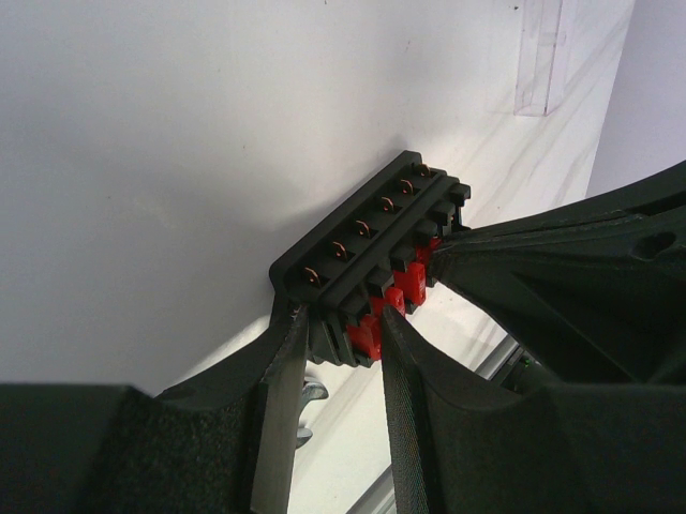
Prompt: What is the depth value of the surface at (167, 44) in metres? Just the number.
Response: 0.102

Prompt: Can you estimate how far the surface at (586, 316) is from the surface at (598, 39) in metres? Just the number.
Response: 0.420

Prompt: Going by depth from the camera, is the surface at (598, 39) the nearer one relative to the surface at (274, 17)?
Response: no

